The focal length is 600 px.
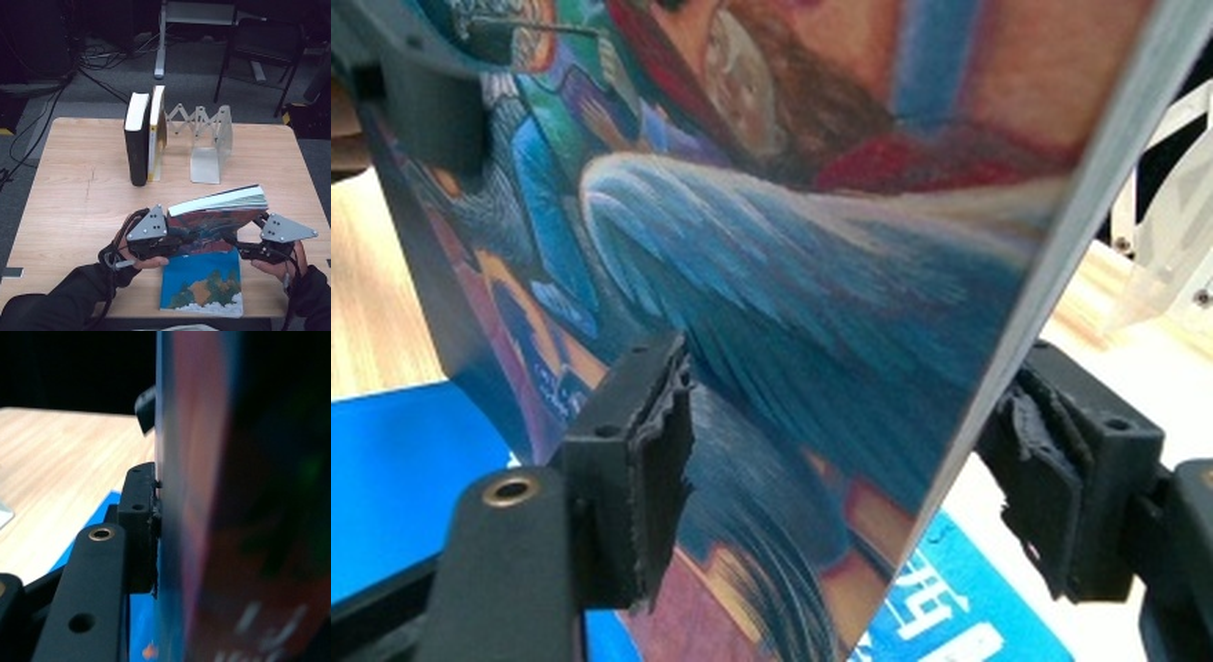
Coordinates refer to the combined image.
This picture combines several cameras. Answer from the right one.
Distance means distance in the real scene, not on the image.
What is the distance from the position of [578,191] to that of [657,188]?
0.021 metres

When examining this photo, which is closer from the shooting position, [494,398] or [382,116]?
[382,116]

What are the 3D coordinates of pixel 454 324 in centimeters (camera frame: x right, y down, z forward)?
(-10.5, -0.2, 19.9)

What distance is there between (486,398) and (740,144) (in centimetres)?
16.1

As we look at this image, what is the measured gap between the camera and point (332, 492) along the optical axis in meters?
0.174

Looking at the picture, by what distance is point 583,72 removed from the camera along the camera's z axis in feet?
0.308

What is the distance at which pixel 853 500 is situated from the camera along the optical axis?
0.079 m

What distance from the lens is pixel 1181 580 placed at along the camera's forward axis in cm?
6.1

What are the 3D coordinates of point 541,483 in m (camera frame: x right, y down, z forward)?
(-0.024, 0.016, 0.064)

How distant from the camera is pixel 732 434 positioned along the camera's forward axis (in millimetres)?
92

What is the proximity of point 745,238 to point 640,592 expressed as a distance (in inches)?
1.74

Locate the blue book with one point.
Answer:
(947, 627)

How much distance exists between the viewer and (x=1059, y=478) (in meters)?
0.071

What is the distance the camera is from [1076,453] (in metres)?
0.071

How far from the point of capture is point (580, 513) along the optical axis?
6.7cm

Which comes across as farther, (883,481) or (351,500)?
(351,500)

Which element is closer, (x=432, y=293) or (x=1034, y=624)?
(x=1034, y=624)

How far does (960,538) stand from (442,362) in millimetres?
196
